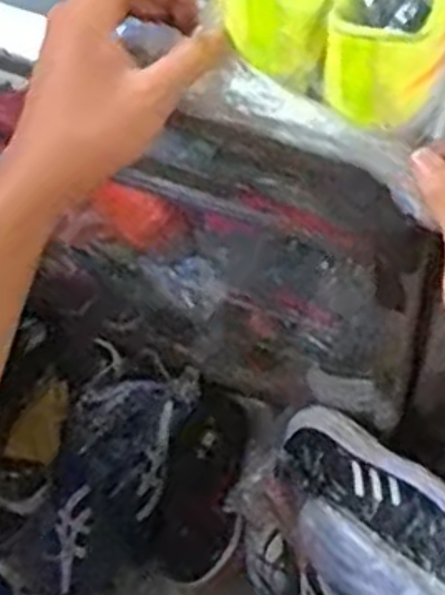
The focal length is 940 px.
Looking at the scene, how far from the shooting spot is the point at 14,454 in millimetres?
1391

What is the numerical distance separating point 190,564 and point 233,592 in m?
0.078

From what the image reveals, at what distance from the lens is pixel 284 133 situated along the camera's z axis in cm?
53.0

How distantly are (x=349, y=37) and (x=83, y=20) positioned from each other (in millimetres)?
144

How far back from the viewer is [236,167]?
2.237 feet

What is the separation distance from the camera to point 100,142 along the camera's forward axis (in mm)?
508

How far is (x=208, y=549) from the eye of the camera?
141.0cm

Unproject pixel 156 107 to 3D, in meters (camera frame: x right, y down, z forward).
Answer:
(-0.035, -0.102, 0.507)

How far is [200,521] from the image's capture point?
4.591 feet

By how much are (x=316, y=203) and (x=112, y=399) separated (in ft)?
2.479

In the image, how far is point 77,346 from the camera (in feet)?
4.512

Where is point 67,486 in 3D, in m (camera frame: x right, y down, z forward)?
(-0.215, 0.264, 1.371)

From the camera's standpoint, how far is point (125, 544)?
4.483 ft

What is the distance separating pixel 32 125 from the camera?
1.674 feet

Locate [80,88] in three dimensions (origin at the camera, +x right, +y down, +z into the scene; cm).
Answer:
(-7.4, -11.0, 50.1)
